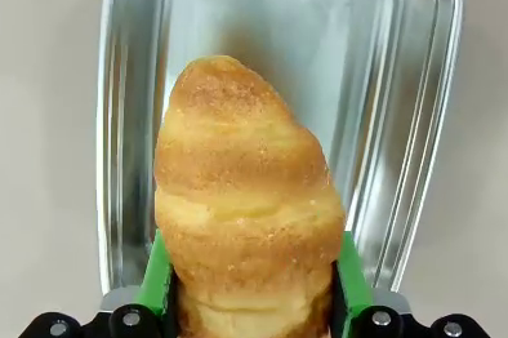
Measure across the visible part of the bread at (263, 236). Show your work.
True size ≈ 4.6 cm
Endpoints: (163, 236), (341, 236)
Size in pixels = 341 − 163 = 178 px
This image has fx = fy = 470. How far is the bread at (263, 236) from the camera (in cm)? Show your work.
Distance from the camera = focal length × true size ÷ size in pixels = 470 × 4.6 ÷ 178 = 12.1 cm
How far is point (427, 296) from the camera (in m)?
0.260
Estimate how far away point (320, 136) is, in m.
0.224
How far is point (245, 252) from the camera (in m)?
0.110
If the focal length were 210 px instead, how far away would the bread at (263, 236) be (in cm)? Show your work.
Distance from the camera = focal length × true size ÷ size in pixels = 210 × 4.6 ÷ 178 = 5.4 cm
